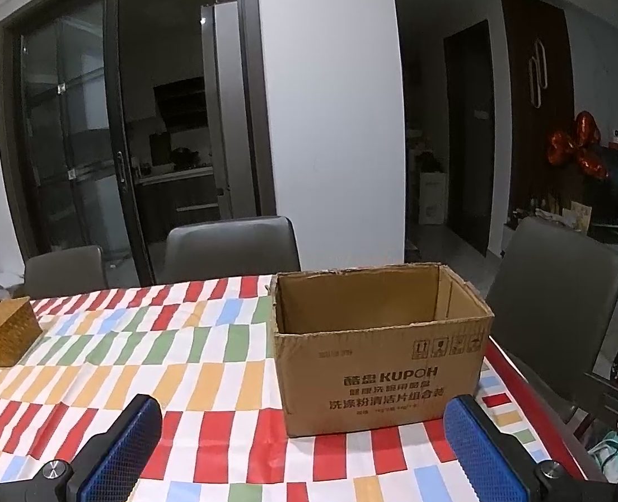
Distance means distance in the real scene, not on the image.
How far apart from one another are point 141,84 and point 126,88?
201 mm

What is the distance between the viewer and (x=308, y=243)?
1624 mm

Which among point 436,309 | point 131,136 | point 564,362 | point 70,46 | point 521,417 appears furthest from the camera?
point 131,136

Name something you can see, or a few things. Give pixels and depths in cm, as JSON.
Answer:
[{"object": "striped tablecloth", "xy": [223, 478], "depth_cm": 30.9}, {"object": "open brown cardboard box", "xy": [379, 366], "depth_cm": 32.9}]

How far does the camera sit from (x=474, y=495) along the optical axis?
0.853 feet

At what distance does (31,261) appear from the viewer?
2.848 ft

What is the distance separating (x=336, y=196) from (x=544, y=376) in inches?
44.53

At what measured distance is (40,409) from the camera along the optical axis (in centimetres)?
39.1

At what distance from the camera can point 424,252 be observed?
2.94m

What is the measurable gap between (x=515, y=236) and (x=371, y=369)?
2.435ft

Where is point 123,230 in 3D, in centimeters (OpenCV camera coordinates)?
(-100.2, -14.0, 167.9)

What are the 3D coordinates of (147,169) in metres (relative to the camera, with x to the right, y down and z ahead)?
(-1.867, -1.002, 3.654)

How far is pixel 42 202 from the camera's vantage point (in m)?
1.58

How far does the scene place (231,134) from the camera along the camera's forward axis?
1.60 m

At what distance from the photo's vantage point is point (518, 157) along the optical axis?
2.21 metres

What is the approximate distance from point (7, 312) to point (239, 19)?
1440mm

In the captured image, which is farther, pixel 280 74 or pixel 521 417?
pixel 280 74
